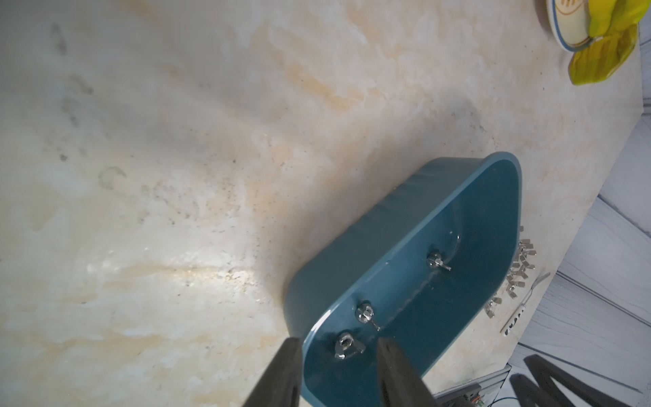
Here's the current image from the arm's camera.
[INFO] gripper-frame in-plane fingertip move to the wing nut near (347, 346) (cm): 1.7 to the right, 14.0 down
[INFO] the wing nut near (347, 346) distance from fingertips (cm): 17.0
